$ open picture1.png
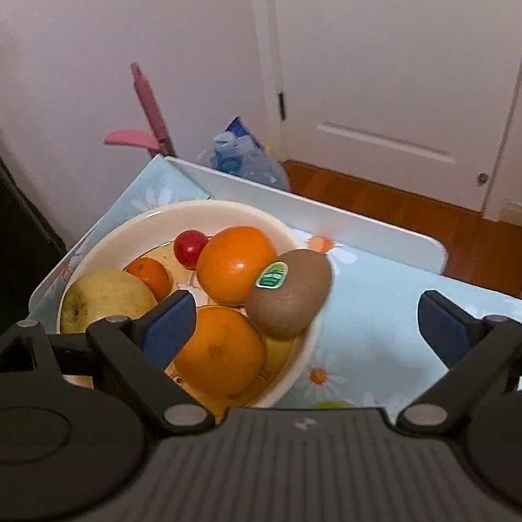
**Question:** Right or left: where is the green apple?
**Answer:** left

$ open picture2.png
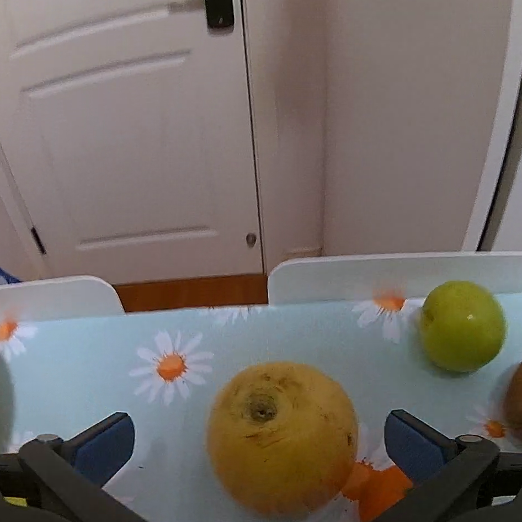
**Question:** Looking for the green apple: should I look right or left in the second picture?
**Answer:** right

